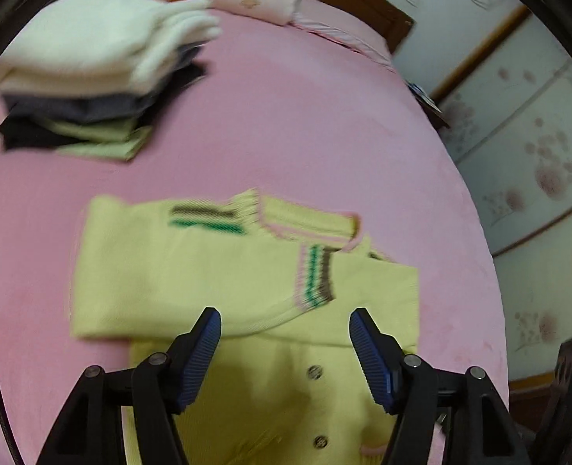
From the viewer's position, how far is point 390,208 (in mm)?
368

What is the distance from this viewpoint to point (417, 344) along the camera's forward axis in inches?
10.34

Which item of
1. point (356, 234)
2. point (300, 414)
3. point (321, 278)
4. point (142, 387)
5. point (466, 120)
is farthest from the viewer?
point (466, 120)

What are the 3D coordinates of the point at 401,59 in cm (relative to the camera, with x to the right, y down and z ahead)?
(84.8, -128.4, 129.6)

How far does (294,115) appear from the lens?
37.9 centimetres

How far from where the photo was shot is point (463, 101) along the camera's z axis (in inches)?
49.72

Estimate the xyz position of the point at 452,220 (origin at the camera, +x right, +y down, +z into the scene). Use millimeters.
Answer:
(393, -35, 477)

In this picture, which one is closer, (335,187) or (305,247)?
(305,247)

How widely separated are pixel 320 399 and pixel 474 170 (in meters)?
1.651

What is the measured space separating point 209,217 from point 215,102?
210 mm

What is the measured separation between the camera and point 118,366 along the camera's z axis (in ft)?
0.430

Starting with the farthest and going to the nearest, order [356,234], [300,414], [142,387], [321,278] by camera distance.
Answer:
[356,234], [321,278], [300,414], [142,387]

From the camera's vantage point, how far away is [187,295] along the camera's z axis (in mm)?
180

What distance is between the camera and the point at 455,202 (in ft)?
1.790

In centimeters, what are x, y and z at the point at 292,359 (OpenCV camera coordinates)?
(0.6, 11.1, 19.2)

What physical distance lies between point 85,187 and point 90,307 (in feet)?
0.407

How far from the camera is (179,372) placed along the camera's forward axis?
0.065 meters

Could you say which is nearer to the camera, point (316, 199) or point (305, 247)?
point (305, 247)

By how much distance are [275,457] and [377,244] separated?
0.910 feet

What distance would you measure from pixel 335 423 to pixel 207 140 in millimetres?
340

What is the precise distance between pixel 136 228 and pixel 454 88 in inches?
86.82

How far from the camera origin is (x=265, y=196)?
0.259m

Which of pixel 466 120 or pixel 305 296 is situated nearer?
pixel 305 296
